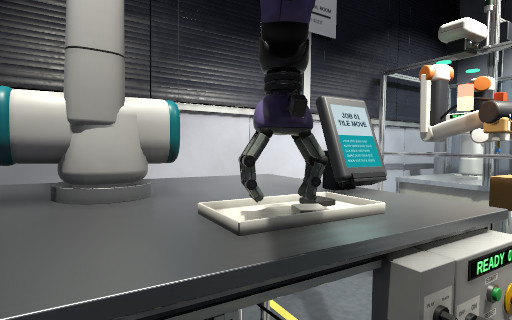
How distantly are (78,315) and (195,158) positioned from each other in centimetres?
194.4

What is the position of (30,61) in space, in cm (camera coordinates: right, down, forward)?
(-118.2, -51.6, 160.4)

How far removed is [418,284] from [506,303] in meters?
0.251

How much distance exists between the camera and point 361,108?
84.0cm

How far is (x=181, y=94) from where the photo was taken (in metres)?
2.021

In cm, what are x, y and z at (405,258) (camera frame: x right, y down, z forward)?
(20.1, 13.2, 41.1)

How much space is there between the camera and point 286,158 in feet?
8.339

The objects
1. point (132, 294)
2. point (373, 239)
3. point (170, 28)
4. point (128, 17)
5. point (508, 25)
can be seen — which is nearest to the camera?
point (132, 294)

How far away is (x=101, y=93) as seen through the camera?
0.589 metres

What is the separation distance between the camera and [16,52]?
5.168ft

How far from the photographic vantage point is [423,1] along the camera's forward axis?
3.362m

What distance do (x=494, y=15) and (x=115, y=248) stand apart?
2853mm

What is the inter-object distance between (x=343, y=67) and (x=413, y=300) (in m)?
2.660

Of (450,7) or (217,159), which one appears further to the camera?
(450,7)

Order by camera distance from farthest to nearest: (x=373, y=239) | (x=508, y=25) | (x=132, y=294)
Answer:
(x=508, y=25), (x=373, y=239), (x=132, y=294)

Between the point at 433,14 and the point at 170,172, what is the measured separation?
3416 mm

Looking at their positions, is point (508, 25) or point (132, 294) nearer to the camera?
point (132, 294)

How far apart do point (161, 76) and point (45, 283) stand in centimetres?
185.9

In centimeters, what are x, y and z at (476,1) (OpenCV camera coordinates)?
(260.2, -187.0, 361.2)

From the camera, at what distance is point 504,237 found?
0.515 metres

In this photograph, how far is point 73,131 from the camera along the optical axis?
0.577 meters

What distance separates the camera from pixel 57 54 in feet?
5.444

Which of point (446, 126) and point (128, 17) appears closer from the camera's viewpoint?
point (446, 126)
